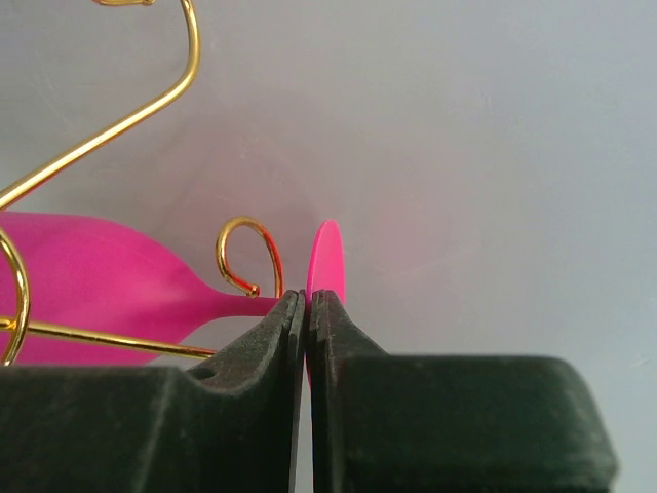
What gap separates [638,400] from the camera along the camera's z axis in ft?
0.634

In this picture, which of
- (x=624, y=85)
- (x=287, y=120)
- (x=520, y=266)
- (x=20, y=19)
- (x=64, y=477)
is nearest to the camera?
(x=64, y=477)

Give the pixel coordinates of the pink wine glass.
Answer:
[92,277]

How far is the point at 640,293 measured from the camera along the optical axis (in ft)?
0.574

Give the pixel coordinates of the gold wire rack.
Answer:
(222, 252)

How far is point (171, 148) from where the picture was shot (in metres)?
0.249

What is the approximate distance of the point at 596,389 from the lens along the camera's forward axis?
0.199m

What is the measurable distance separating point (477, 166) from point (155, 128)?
0.626 feet

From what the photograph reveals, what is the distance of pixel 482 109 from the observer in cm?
17.3

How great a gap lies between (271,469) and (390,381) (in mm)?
43

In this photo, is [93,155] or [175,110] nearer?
[175,110]

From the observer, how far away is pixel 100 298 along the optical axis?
16.0 cm

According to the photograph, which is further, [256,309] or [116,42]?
[116,42]

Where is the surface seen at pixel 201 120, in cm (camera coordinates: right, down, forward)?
(-7.4, -7.5, 23.3)

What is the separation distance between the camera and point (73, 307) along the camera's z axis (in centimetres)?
15.6

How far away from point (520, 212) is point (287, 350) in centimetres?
14.0

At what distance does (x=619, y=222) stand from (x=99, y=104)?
0.979 feet

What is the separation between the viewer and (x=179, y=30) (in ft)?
0.717

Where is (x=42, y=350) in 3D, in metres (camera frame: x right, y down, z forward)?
(-0.107, 0.038, 0.150)
